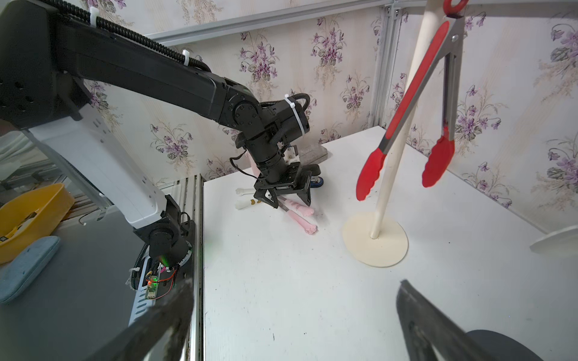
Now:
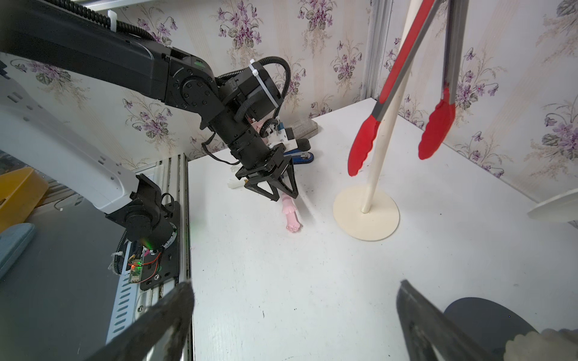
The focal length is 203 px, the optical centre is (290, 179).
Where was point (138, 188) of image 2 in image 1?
[166, 206]
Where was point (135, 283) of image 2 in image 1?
[150, 299]
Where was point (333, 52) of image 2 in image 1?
[343, 84]
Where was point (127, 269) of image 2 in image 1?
[144, 285]
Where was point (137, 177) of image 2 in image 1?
[166, 196]
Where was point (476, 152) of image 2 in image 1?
[483, 182]
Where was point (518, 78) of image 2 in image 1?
[519, 114]
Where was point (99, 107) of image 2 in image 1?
[129, 131]
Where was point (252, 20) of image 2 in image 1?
[269, 57]
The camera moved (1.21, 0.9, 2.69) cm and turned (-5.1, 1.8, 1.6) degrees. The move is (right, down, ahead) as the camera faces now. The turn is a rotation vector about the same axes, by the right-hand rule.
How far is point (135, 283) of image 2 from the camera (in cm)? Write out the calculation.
Same point in image 1: (150, 299)
Lens distortion: small, but non-square pixels can throw off triangulation
Estimated depth ≈ 39.3 cm
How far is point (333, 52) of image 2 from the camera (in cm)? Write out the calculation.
Same point in image 1: (343, 84)
Lens distortion: small, but non-square pixels can throw off triangulation
Estimated depth ≈ 68.0 cm
